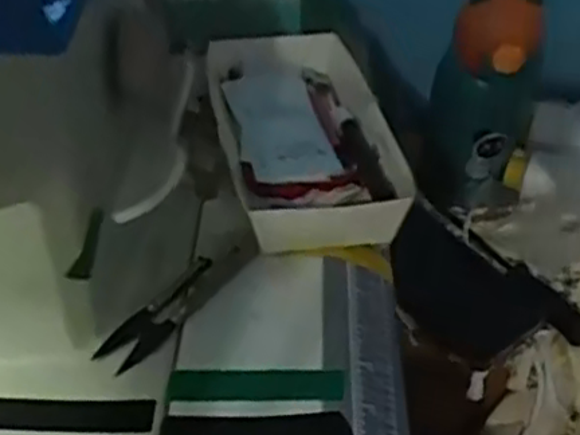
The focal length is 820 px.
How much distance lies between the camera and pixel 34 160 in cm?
30.0

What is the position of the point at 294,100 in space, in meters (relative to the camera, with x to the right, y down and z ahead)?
(0.003, -0.077, 0.545)

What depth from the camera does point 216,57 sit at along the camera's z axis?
0.554 metres

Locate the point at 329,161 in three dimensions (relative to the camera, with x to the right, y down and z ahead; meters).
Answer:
(0.024, -0.033, 0.490)

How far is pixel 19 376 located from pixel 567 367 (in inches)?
16.36

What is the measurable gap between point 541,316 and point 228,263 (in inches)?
12.56

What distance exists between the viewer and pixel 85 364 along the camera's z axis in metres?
0.375

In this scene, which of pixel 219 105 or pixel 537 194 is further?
pixel 537 194

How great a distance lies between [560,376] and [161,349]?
0.358 meters

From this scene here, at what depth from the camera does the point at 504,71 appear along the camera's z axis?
653 mm

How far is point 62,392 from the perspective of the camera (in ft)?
1.202

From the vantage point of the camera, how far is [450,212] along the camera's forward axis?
2.505 ft

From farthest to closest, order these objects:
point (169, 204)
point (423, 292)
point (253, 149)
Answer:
point (423, 292), point (253, 149), point (169, 204)

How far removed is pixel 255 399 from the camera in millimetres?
358

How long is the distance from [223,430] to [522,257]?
1.454 feet

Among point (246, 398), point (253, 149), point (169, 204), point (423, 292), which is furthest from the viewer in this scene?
point (423, 292)

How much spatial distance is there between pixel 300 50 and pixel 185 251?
19.3cm

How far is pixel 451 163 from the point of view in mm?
747

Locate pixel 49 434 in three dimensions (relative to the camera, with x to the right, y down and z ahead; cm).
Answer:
(-10.0, 9.0, 34.5)

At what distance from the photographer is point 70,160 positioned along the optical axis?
0.322m

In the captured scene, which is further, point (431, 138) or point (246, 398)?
point (431, 138)

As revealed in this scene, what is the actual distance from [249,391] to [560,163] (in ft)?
1.687

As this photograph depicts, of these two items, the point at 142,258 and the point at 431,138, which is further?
the point at 431,138
